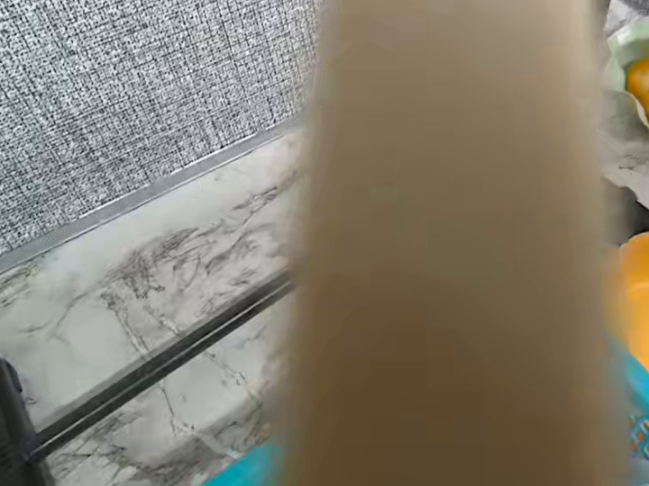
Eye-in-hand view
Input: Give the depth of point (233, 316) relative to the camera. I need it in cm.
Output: 58.3 cm
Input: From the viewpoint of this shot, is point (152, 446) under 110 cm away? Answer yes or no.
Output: yes
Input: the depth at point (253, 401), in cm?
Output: 54.7 cm
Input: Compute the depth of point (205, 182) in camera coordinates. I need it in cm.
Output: 68.4 cm
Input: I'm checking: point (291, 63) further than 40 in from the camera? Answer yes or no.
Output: no
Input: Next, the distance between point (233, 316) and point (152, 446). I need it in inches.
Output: 4.5 in
